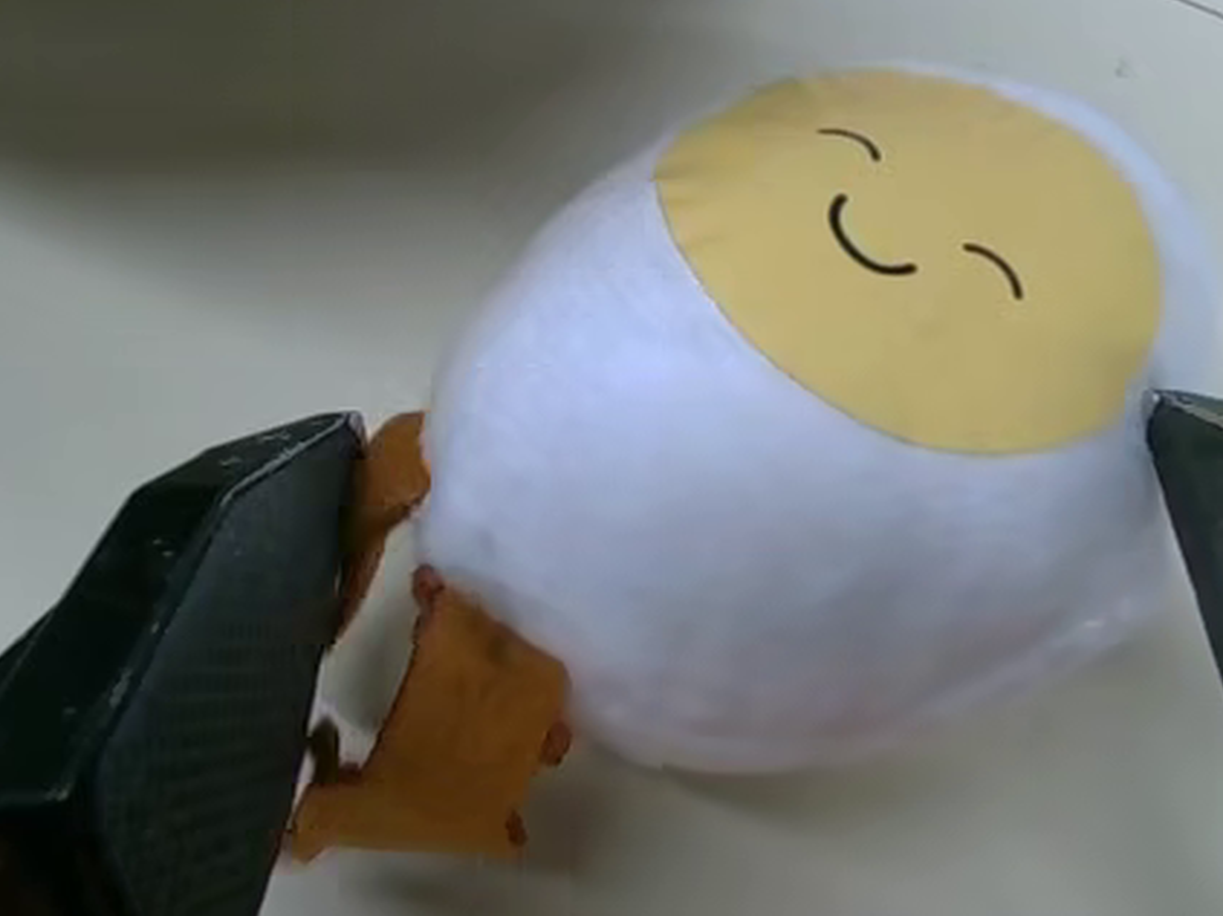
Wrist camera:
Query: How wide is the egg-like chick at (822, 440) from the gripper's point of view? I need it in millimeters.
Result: About 60mm
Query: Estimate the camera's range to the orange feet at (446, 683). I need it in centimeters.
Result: About 9cm
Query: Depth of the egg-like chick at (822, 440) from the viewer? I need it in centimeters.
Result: About 9cm
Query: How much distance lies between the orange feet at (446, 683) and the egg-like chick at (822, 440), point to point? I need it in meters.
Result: About 0.04m
